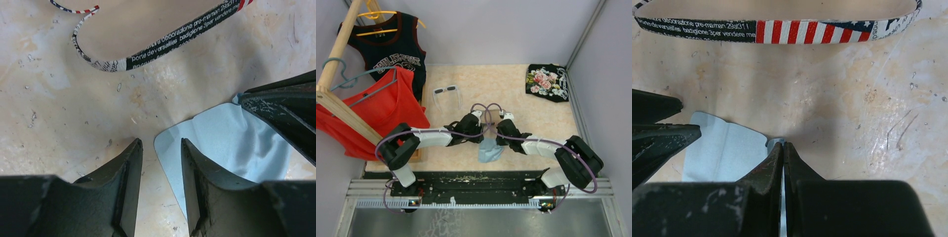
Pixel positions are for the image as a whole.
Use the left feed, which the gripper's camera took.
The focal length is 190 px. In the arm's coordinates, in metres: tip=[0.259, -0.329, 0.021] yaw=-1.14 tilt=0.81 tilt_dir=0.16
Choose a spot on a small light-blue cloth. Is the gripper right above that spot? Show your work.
Small light-blue cloth: at (227, 143)
Going straight down, the gripper lands at: (159, 141)
Offset right in the image ≈ 0.066 m
Offset up in the image ≈ -0.007 m
Image right, in the arm's axes = (cos(yaw), sin(yaw)) = (cos(-1.14), sin(-1.14)) = (0.418, -0.909)
Image up, in the arm's axes = (-sin(yaw), cos(yaw)) = (0.909, 0.418)
Move = offset right * image right + offset up * image up = 0.066 * (0.418, -0.909) + (-0.007) * (0.909, 0.418) = (0.021, -0.063) m
New position = tip + move = (0.259, -0.329) + (0.021, -0.063) = (0.280, -0.392) m
Distance to move = sqrt(0.021^2 + (-0.063)^2) = 0.066 m
Lined up (within 0.02 m)? 0.066 >= 0.02, so no
